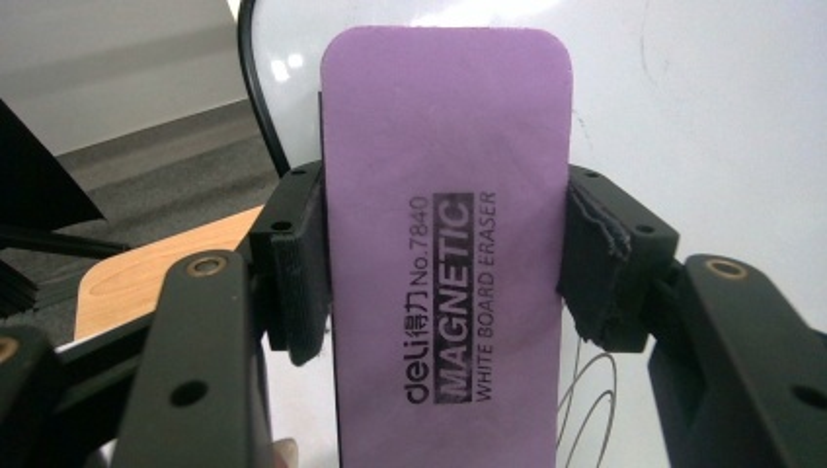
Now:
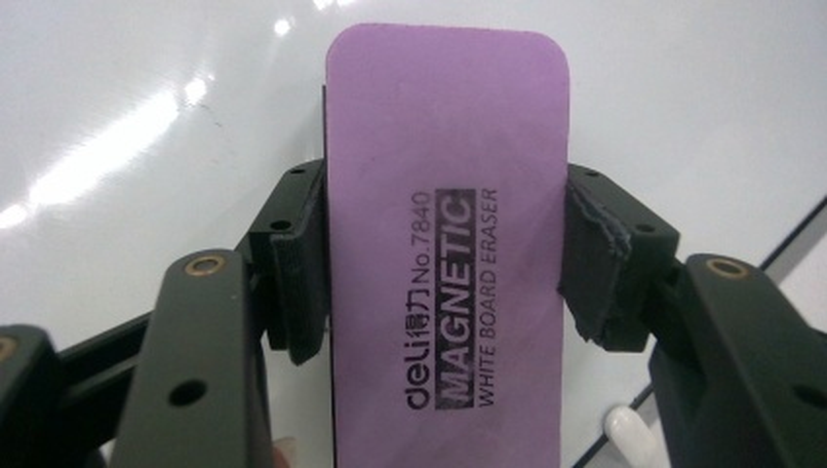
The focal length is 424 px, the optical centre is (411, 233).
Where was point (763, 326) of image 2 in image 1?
on the gripper
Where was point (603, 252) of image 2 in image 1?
on the gripper
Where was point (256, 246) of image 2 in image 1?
on the gripper
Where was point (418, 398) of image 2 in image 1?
moved
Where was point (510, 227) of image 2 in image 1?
moved
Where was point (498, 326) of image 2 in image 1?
moved
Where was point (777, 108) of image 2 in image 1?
out of view
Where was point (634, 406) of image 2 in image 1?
out of view
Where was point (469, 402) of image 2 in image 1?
moved
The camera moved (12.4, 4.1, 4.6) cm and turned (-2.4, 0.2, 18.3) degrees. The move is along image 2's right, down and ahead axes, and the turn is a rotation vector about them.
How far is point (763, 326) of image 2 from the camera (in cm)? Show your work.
Same point in image 1: it moves with the camera, so can't triangulate
Estimated depth ≈ 6.1 cm
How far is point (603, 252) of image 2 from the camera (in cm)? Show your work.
Same point in image 1: it moves with the camera, so can't triangulate
Estimated depth ≈ 8.3 cm
